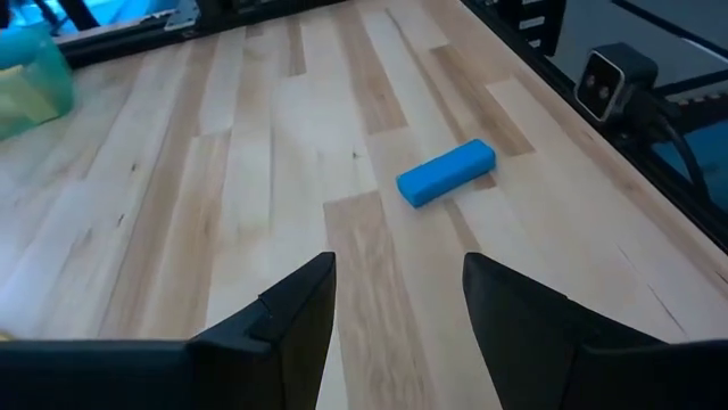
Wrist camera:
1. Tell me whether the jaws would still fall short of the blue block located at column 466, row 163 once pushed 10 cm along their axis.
Yes.
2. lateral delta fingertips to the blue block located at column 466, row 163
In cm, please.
6.3 right
